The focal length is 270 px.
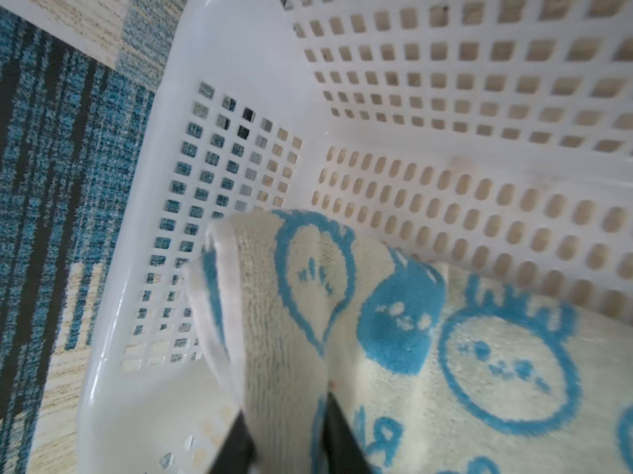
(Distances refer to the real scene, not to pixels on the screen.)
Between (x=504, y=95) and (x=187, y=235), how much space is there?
167 mm

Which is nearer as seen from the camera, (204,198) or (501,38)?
(501,38)

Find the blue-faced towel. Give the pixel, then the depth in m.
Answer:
(399, 328), 0.125 m

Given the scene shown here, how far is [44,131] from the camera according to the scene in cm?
15.7

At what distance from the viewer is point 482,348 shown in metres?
0.127

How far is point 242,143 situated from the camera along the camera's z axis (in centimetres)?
16.0

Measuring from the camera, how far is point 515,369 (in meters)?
0.122

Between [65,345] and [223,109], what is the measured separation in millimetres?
219

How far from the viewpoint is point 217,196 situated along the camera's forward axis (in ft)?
0.524

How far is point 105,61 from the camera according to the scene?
0.176 meters

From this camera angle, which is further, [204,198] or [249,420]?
[204,198]

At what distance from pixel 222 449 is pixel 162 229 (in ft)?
0.375

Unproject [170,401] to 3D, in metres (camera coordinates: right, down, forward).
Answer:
(-0.094, 0.099, 0.164)

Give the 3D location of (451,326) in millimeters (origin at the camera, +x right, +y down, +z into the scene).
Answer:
(62, 39, 133)

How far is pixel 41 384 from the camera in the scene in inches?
7.46

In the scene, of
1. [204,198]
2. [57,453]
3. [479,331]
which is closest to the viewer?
[479,331]

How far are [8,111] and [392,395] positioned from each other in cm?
26.4

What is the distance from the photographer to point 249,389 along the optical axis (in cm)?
6.7
